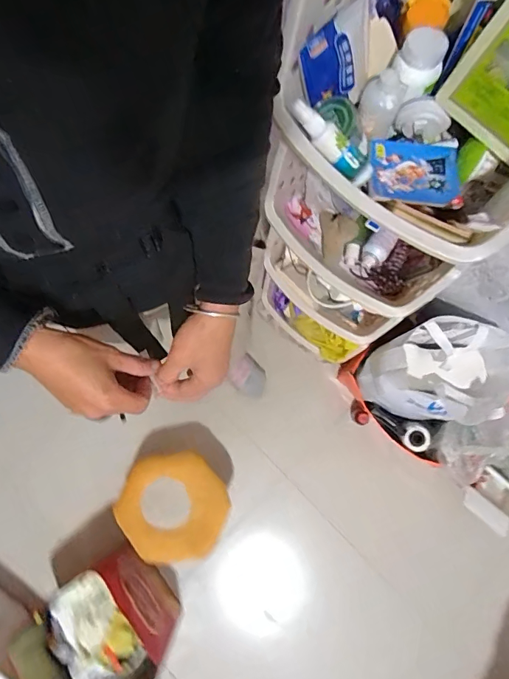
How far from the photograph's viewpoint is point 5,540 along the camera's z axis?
1.184 m

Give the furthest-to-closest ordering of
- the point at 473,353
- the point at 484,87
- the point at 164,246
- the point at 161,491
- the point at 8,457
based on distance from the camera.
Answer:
the point at 8,457 → the point at 161,491 → the point at 473,353 → the point at 484,87 → the point at 164,246

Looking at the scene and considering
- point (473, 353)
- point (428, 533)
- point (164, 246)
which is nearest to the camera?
point (164, 246)

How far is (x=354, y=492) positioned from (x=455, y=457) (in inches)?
11.99

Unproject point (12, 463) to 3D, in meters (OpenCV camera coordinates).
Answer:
(-0.742, 0.382, 1.264)

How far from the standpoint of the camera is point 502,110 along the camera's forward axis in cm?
43.0

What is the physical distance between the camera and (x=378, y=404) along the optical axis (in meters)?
1.062

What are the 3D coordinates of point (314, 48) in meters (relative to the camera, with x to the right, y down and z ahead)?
(0.064, -0.311, 0.439)

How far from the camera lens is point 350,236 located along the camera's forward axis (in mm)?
719

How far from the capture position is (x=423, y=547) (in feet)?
3.761

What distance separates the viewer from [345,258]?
0.731 meters

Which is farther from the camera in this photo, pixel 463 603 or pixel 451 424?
pixel 463 603

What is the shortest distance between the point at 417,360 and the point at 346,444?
0.353 m

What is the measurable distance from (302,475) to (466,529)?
0.464m

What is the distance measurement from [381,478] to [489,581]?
0.387 metres

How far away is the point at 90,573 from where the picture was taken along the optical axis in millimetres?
941

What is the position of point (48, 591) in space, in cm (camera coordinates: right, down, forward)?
(-55.4, 67.7, 110.7)

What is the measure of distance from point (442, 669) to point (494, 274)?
1023mm

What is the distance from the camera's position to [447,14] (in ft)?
1.581

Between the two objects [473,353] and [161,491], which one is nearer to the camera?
[473,353]

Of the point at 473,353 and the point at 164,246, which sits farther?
the point at 473,353

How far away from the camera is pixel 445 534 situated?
1.141m

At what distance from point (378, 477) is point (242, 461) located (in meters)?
0.388
